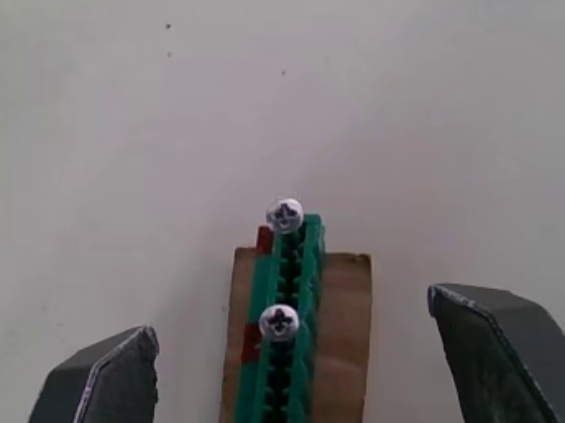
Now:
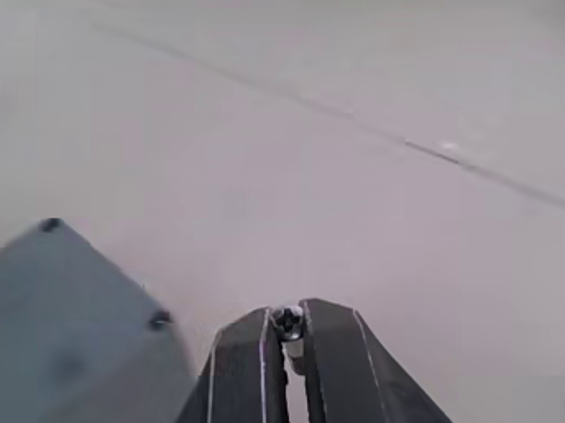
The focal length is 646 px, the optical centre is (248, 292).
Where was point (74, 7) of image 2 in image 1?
out of view
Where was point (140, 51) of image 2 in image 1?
out of view
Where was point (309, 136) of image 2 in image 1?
out of view
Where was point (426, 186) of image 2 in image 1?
out of view
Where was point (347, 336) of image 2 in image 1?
on the gripper
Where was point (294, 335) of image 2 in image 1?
on the gripper
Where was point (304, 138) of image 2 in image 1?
out of view
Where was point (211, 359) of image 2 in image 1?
on the gripper
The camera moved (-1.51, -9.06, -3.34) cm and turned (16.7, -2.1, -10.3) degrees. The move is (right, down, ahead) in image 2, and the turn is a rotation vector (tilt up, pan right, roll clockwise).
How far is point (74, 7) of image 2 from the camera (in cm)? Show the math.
Match in image 1: out of view, so can't triangulate
Estimated depth ≈ 42.5 cm
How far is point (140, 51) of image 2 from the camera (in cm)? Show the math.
Match in image 1: out of view, so can't triangulate
Estimated depth ≈ 38.5 cm
